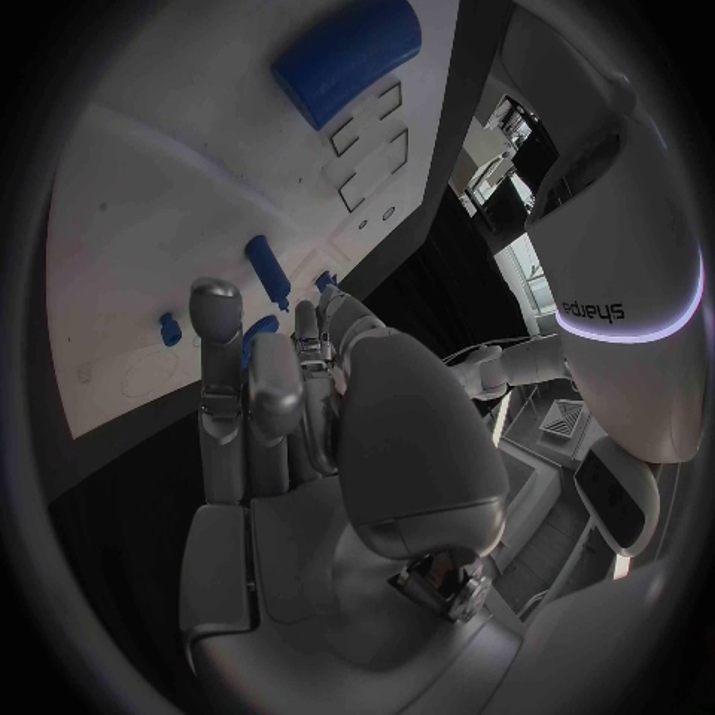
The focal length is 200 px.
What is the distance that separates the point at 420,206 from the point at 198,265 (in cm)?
38.3

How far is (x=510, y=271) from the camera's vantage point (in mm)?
2038

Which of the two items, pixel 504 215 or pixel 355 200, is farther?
pixel 504 215

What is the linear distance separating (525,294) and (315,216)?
3.103m

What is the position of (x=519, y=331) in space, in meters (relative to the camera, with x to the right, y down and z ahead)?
(1.263, -0.154, 1.184)

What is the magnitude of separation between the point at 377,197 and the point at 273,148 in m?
0.135

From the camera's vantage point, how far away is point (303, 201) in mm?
136

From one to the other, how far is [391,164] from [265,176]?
0.333 ft

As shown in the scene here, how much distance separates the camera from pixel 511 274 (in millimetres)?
2039

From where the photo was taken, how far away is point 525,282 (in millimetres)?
2035

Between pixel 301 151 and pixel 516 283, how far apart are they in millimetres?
3036

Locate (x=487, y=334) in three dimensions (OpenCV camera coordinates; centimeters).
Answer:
(97.3, -13.0, 122.5)

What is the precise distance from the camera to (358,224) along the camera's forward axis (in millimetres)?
214

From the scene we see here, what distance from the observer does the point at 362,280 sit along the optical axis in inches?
19.76

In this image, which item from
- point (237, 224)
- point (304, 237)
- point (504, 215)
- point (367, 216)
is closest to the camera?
point (237, 224)

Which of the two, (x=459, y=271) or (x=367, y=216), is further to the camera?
(x=459, y=271)

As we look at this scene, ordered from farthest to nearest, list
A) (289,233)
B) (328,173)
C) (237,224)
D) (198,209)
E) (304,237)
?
(304,237), (289,233), (328,173), (237,224), (198,209)

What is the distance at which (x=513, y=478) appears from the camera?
1783mm

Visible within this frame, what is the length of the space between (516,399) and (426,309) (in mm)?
2182

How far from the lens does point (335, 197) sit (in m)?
0.158

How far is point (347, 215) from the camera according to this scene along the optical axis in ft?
0.642

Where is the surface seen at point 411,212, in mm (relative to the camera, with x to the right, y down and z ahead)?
(115, -220, 332)
